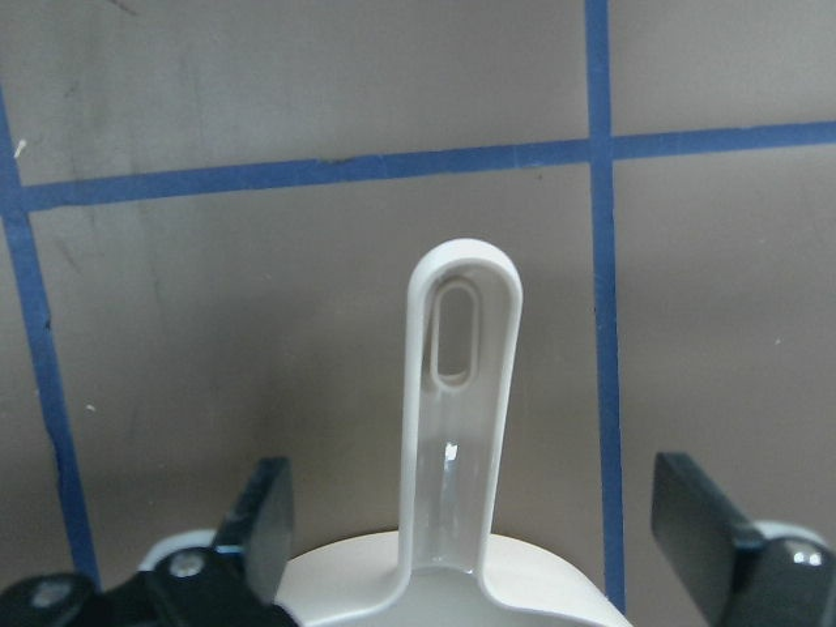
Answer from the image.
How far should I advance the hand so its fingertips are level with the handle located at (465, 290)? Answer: Around 11 cm.
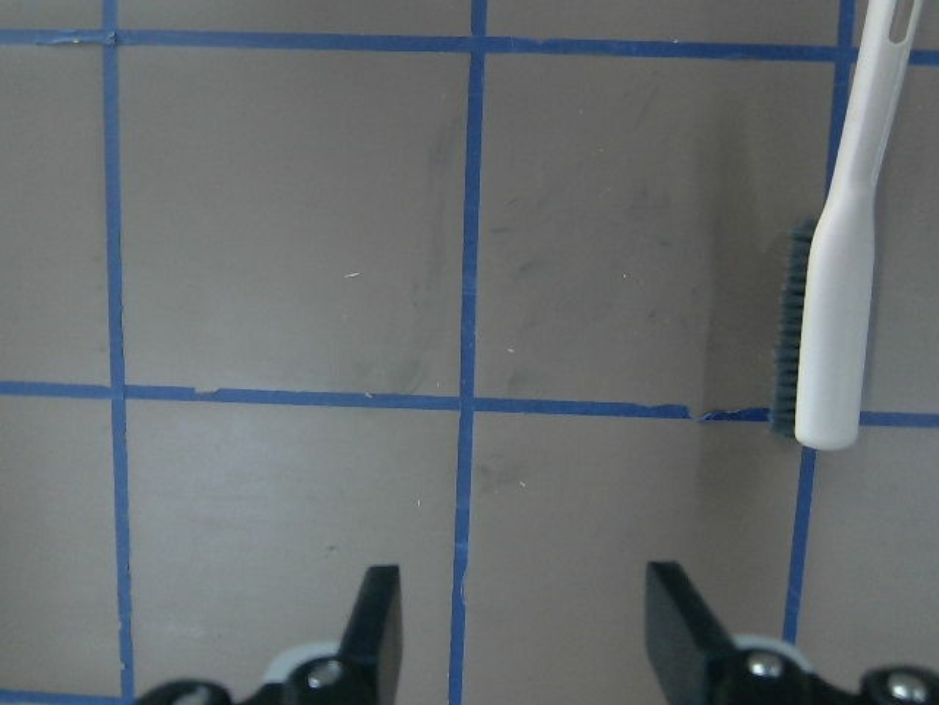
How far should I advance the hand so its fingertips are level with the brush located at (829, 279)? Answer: Around 25 cm.
